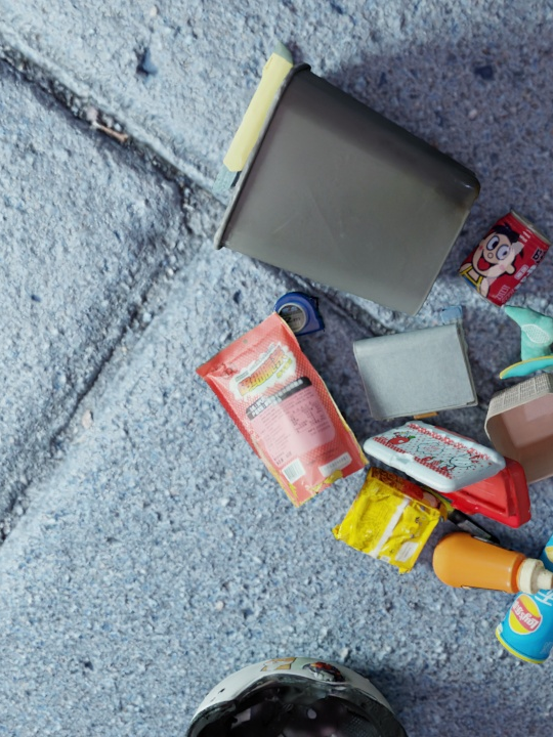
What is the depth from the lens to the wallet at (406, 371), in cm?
109.6
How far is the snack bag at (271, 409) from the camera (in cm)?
109.0
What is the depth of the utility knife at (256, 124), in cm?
104.7
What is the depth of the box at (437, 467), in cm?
103.6
